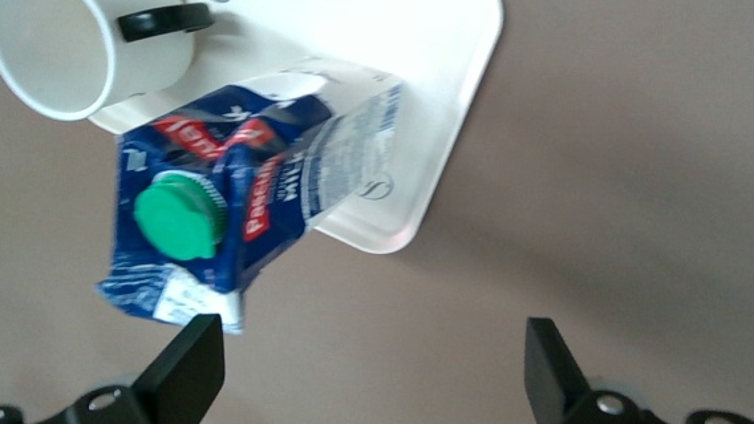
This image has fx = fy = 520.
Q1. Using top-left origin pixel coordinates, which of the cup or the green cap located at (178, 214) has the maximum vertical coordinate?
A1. the green cap

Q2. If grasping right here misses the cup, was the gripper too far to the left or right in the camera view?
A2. right

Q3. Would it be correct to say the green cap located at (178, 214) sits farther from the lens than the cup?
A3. no

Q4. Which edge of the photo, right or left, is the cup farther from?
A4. right

